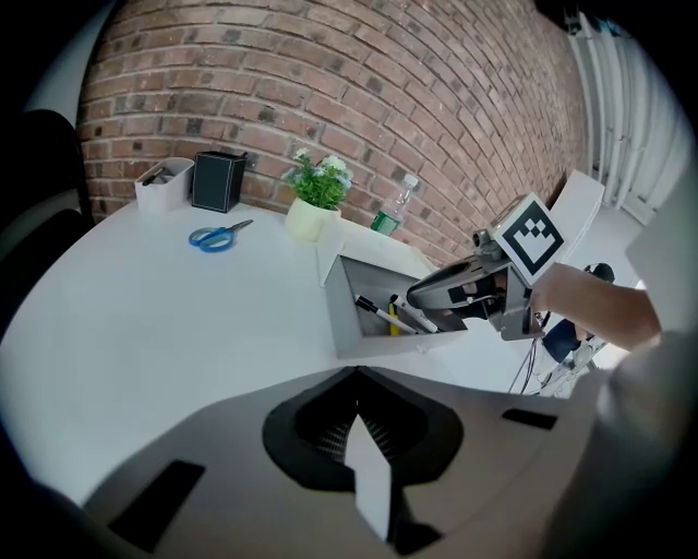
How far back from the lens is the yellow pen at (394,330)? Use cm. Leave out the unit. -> 24.3
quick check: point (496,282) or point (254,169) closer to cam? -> point (496,282)
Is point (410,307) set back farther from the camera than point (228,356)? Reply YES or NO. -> YES
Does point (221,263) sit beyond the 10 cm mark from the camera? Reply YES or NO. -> YES
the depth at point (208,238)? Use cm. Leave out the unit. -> 21.4
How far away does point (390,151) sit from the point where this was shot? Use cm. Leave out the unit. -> 38.3
